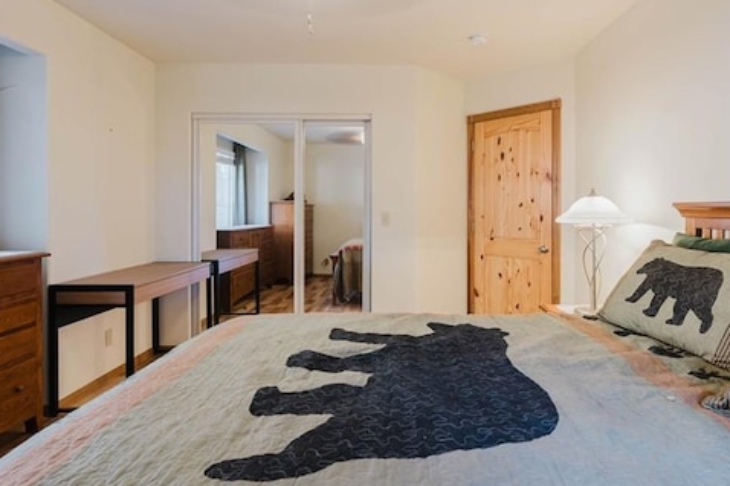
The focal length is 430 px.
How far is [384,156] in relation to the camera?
11.8 ft

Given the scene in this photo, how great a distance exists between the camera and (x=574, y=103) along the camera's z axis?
10.3 feet

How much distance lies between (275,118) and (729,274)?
323 cm

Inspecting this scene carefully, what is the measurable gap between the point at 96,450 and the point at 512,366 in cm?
101

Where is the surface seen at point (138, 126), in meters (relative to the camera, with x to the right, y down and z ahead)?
(-1.75, -0.92, 3.46)

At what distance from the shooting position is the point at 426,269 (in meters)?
3.75

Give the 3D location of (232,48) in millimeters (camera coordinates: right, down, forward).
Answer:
(-975, -1465, 3220)

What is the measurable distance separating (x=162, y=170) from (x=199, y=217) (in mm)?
484

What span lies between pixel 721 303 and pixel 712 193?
802 mm

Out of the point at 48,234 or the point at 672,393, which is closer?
the point at 672,393

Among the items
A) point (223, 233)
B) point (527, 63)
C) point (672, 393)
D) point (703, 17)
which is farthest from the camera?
point (223, 233)

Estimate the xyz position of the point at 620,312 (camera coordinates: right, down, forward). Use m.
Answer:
(0.98, 0.26, 1.60)

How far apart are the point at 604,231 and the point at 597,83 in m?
1.01

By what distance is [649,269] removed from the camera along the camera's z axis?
62.5 inches

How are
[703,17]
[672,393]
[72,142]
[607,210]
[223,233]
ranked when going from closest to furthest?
[672,393] → [703,17] → [607,210] → [72,142] → [223,233]

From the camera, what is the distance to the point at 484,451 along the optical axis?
2.72 ft

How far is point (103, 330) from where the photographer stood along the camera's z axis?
315 centimetres

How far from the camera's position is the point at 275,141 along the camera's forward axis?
3869 millimetres

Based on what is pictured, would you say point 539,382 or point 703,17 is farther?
point 703,17

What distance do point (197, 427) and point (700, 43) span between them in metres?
2.41

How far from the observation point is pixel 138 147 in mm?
3477

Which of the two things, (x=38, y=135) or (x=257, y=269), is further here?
(x=257, y=269)

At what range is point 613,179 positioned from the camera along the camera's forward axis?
263 cm
